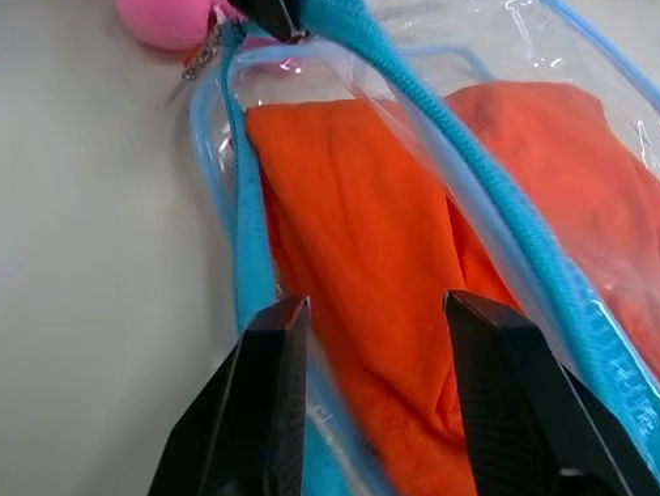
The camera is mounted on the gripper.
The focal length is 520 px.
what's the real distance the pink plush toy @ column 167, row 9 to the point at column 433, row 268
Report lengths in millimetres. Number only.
125
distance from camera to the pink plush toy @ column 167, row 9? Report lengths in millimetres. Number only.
179
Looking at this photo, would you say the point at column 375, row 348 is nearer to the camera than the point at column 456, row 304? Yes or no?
no
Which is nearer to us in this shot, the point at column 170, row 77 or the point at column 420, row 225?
point at column 420, row 225
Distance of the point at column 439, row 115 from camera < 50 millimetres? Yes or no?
no
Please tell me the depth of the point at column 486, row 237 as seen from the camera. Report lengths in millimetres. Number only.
104
